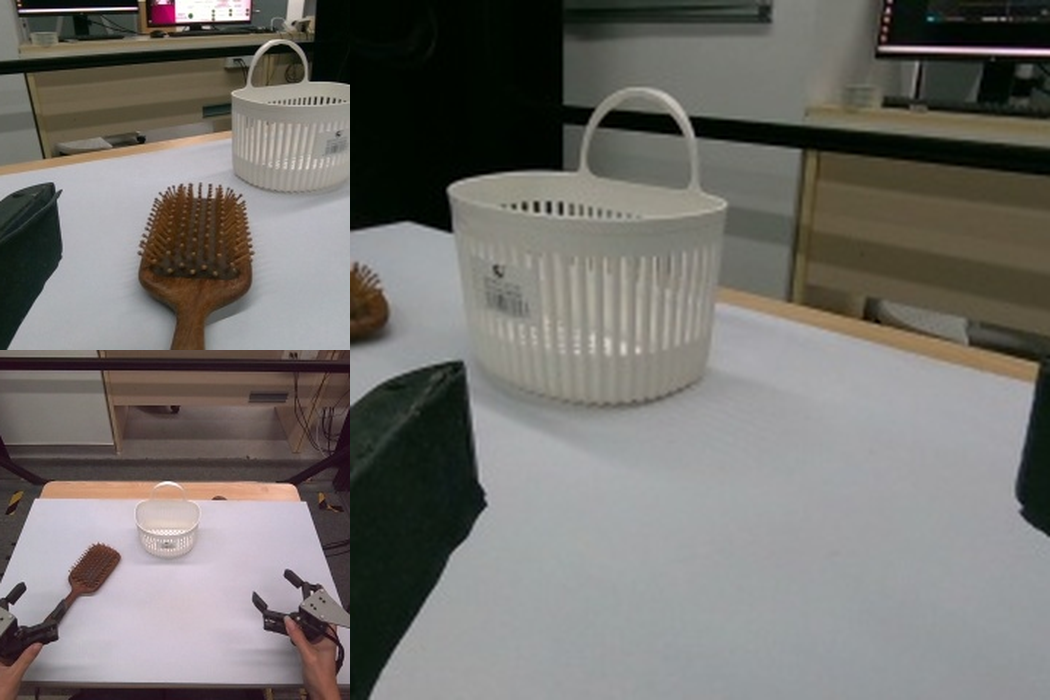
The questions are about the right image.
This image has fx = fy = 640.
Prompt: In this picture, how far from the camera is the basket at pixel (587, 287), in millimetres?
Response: roughly 306 mm

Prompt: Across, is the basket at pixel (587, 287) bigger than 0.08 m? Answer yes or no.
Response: yes

